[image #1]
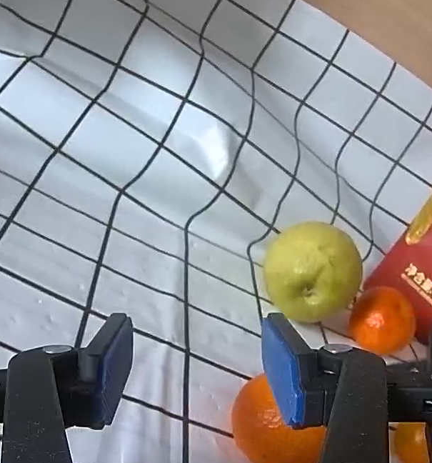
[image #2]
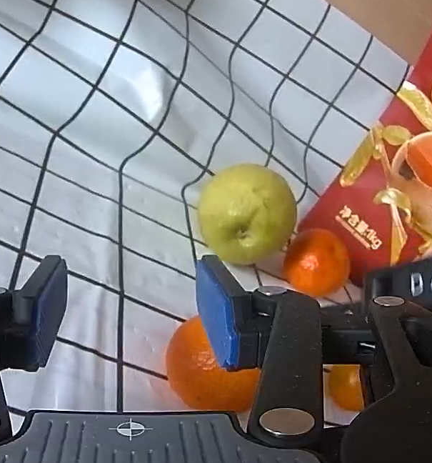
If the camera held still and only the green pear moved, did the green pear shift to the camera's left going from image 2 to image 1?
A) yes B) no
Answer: B
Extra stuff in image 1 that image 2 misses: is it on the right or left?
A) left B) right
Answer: A
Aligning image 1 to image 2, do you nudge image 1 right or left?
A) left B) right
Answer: A
